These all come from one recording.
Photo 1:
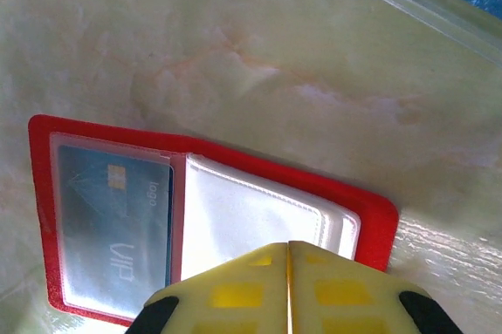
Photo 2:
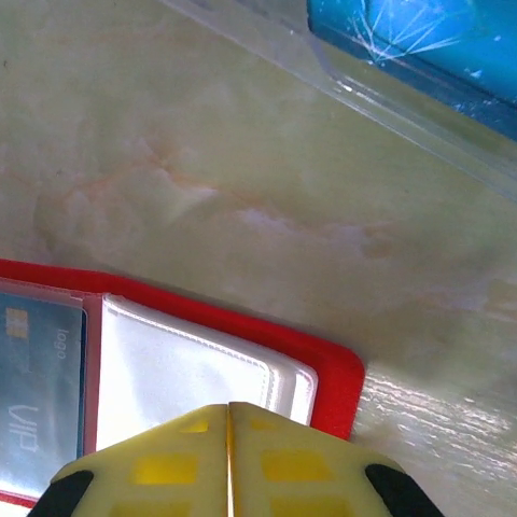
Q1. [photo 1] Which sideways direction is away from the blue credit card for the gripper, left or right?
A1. right

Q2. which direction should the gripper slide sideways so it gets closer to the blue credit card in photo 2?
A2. left

